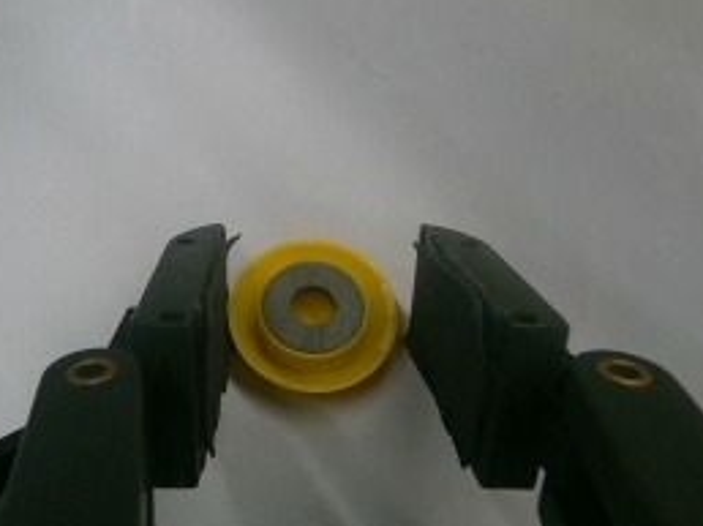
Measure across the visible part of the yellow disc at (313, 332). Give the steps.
Physical span ≈ 2.5 cm
Endpoints: (313, 241), (313, 391)
Apparent span = 391 - 241 = 150 px
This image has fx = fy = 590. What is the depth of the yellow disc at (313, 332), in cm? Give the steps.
Depth = focal length · physical span / apparent span = 590 · 2.5 / 150 = 9.8 cm
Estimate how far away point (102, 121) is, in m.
0.134
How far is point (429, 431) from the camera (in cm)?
9.9
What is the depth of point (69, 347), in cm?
10.7
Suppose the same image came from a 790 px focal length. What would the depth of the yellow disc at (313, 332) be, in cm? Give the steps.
Depth = focal length · physical span / apparent span = 790 · 2.5 / 150 = 13.2 cm
